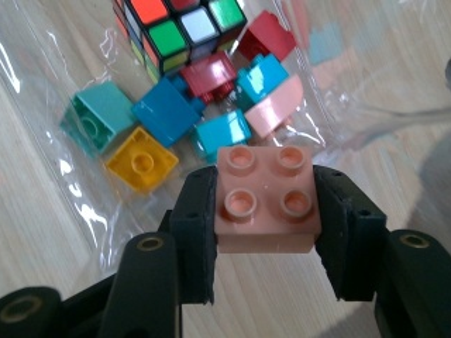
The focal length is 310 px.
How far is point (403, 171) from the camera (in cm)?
26.3
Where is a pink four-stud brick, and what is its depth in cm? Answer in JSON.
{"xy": [265, 202], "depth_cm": 9.3}
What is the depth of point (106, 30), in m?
0.205
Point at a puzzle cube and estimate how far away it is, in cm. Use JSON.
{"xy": [176, 27], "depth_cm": 15.9}
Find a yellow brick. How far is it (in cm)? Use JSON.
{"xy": [141, 164], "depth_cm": 19.0}
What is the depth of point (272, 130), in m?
0.205
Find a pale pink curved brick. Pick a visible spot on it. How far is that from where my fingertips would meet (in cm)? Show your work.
Where the fingertips would meet: pixel (263, 187), depth ≈ 11.2 cm
Pale pink curved brick: pixel (274, 107), depth ≈ 20.0 cm
Forward = object depth - fingertip depth = 20.0 - 11.2 = 8.8 cm
Right of the fingertips ≈ 1.4 cm
Down from the fingertips ≈ -4.7 cm
Total distance = √(forward² + right² + down²) = √(8.8² + 1.4² + (-4.7)²) = 10.1 cm
